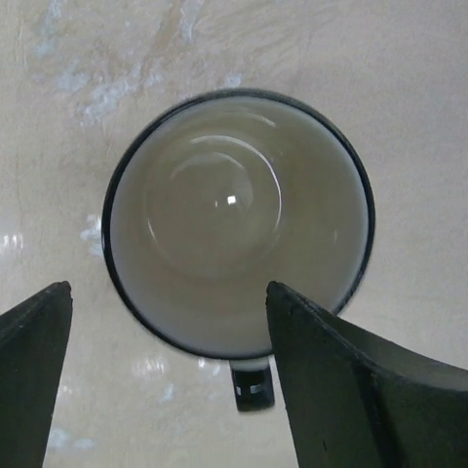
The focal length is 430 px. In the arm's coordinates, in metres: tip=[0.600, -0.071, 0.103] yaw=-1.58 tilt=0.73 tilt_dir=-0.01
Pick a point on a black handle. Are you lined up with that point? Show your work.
Black handle: pixel (253, 379)
Going straight down, the gripper lands at: (166, 314)
Gap right in the image ~ 0.032 m
Gap up in the image ~ -0.027 m
Image right, in the arm's axes = (cos(yaw), sin(yaw)) = (cos(-1.58), sin(-1.58)) = (-0.009, -1.000)
Image up, in the arm's axes = (-sin(yaw), cos(yaw)) = (1.000, -0.009)
Move = gap right * image right + gap up * image up = 0.032 * (-0.009, -1.000) + (-0.027) * (1.000, -0.009) = (-0.027, -0.032) m
Target = tip + move = (0.600, -0.071) + (-0.027, -0.032) = (0.573, -0.103) m
Length of the move = sqrt((-0.027)**2 + (-0.032)**2) = 0.042 m
Lined up (within 0.02 m)? 0.042 >= 0.02, so no
